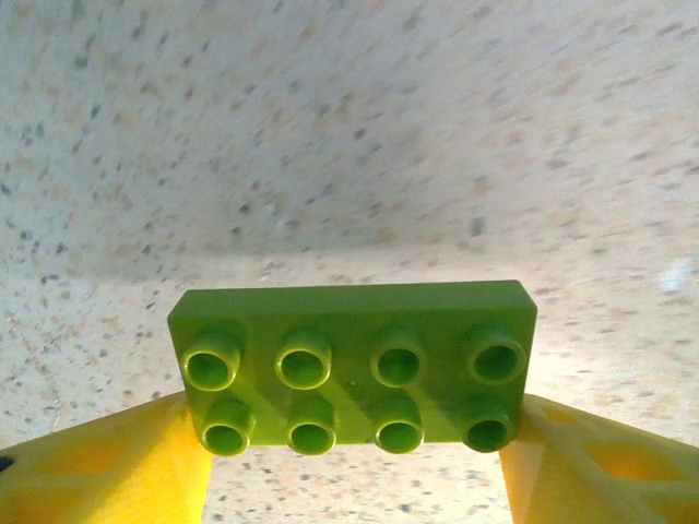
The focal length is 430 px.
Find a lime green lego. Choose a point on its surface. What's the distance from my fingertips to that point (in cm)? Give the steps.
Where the fingertips would meet: pixel (355, 417), depth ≈ 9.3 cm
Lime green lego: pixel (399, 366), depth ≈ 7.9 cm
Ahead = object depth - fingertip depth = 7.9 - 9.3 = -1.4 cm
Right of the fingertips ≈ 0.8 cm
Down from the fingertips ≈ -1.5 cm
Distance = √(ahead² + right² + down²) = √((-1.4)² + 0.8² + (-1.5)²) = 2.2 cm
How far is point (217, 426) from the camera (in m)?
0.084
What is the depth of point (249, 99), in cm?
10.7
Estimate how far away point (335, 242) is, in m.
0.119
